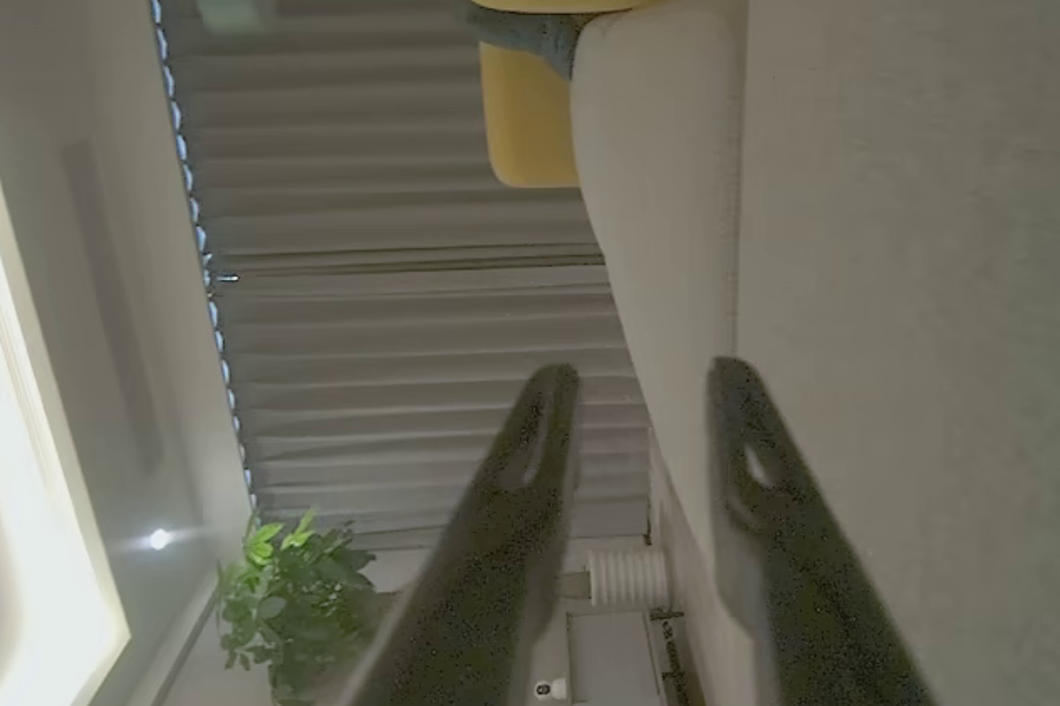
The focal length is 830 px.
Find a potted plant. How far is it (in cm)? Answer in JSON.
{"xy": [301, 601], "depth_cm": 351.2}
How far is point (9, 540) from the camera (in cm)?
313.9
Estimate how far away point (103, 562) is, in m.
3.415
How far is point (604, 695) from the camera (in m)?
3.010
